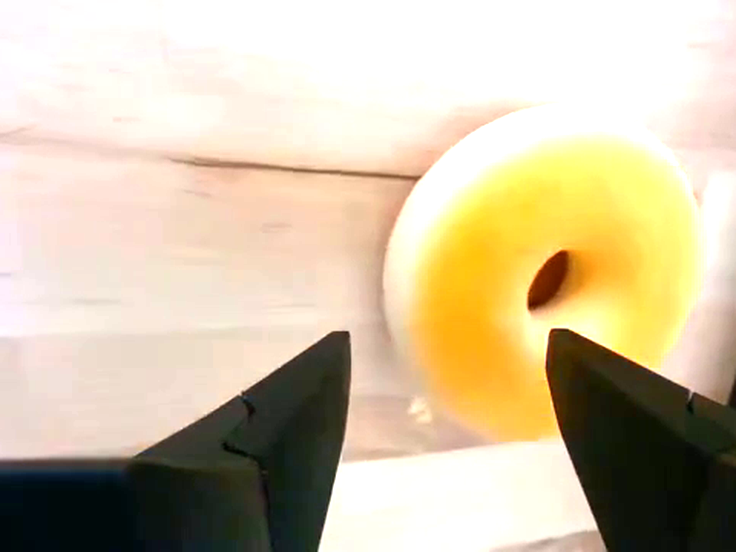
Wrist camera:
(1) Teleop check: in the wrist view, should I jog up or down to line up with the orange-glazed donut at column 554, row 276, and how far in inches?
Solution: up: 0.4
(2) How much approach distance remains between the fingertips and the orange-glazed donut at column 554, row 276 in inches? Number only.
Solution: 0.9
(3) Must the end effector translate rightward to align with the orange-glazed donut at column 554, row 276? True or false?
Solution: true
